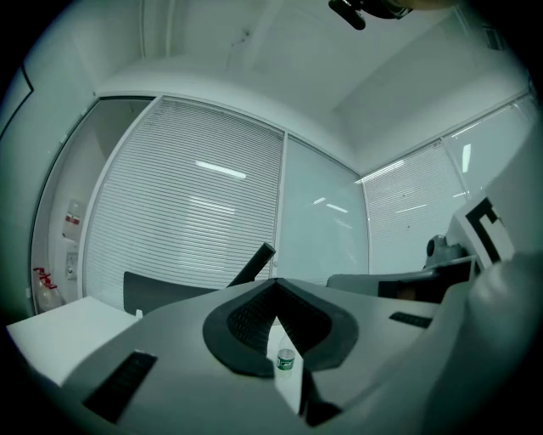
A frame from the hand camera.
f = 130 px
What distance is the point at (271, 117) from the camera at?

1065 millimeters

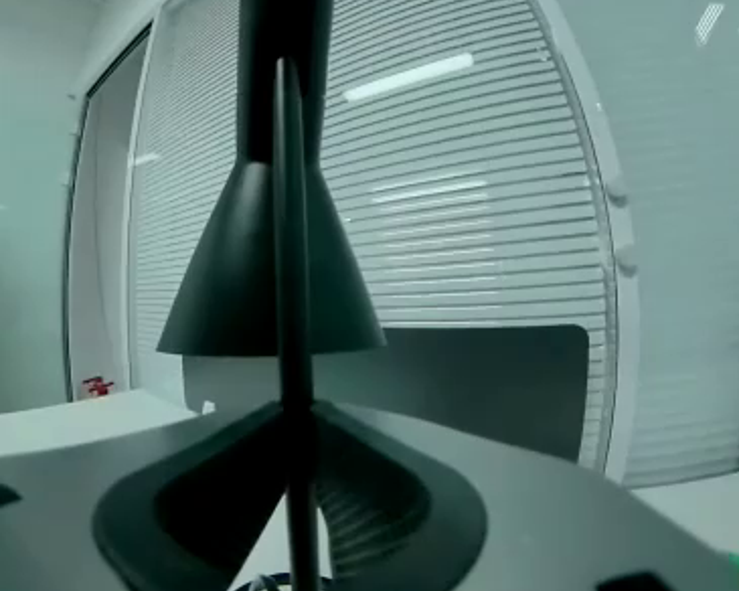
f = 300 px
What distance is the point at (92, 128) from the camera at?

1191 millimeters

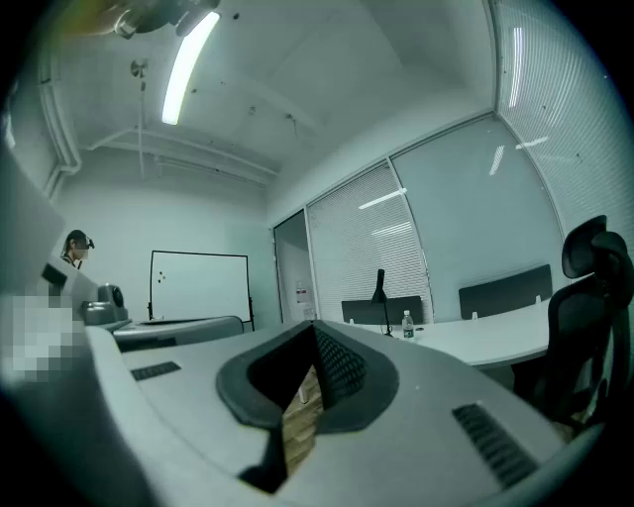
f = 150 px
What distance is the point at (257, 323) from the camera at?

2071 millimeters

